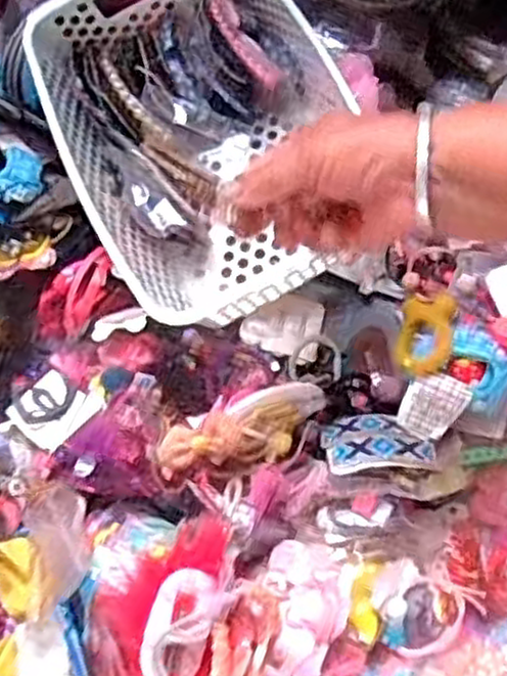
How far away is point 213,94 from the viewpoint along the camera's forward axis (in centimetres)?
61.9

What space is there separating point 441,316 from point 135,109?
30.1cm

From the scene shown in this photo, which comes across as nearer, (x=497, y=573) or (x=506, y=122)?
(x=506, y=122)

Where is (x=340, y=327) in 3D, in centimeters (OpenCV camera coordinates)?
(7.4, -1.0, 63.1)

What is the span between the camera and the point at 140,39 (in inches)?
25.27

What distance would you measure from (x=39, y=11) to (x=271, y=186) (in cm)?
32.9

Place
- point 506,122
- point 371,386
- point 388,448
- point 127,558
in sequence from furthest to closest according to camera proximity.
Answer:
point 371,386 > point 388,448 > point 127,558 > point 506,122

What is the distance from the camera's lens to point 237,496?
548 mm

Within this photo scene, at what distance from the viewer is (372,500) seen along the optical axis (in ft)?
1.757

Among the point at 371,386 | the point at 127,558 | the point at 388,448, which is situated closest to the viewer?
the point at 127,558

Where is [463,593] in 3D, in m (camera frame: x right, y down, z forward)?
(0.138, 0.164, 0.509)

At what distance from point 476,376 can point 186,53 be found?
1.147ft

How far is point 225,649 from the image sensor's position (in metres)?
0.462

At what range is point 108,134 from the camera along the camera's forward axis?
0.607 metres

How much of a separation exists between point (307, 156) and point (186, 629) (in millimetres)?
271

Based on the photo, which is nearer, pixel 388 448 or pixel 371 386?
pixel 388 448

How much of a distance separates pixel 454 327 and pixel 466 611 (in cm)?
19.4

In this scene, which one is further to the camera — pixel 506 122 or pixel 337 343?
pixel 337 343

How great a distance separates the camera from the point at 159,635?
46.9 cm

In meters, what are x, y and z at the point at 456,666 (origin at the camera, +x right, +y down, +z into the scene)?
(0.121, 0.190, 0.468)

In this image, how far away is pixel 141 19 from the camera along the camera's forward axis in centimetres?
64.9

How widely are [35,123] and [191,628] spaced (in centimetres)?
40.2

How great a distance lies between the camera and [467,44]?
620mm
